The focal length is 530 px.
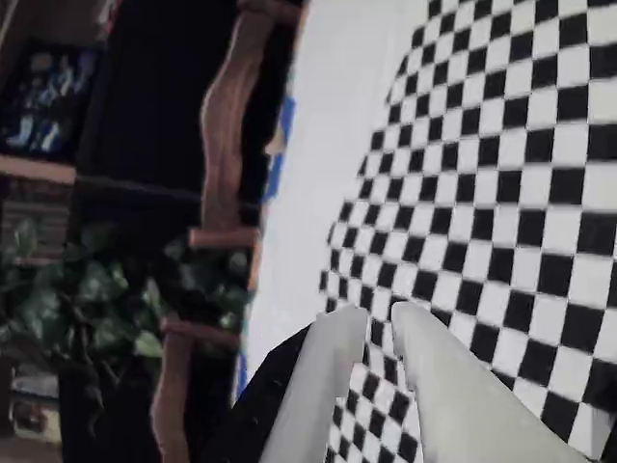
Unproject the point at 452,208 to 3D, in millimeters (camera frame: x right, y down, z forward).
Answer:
(60, -11, 297)

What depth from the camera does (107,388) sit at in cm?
105.4

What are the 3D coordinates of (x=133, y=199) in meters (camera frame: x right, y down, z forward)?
(-0.473, -0.063, 1.090)

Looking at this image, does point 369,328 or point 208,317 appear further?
point 208,317

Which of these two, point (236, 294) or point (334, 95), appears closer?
point (334, 95)

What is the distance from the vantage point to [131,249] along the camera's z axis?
1084 mm

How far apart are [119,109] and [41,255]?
383 mm

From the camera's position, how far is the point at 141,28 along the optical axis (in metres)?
1.107

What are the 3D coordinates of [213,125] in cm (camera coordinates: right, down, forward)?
(-18.9, -14.4, 72.0)

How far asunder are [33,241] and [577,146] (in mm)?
1160

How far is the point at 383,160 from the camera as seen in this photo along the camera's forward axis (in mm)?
388

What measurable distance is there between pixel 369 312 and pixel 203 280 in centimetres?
82.1

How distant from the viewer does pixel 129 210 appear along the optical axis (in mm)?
1086

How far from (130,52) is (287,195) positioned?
77.7 centimetres

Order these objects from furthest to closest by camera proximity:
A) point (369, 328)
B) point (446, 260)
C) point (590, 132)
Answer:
1. point (369, 328)
2. point (446, 260)
3. point (590, 132)

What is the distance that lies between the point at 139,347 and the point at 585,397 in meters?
1.045

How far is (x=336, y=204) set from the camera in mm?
453

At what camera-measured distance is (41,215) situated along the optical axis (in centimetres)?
105.2

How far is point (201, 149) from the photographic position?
3.790 feet

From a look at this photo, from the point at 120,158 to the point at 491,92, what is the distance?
99.8 centimetres

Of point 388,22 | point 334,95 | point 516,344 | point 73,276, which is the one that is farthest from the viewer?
point 73,276

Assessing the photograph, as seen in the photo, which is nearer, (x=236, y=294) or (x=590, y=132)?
(x=590, y=132)

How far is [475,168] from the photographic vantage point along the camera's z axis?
28.1 centimetres
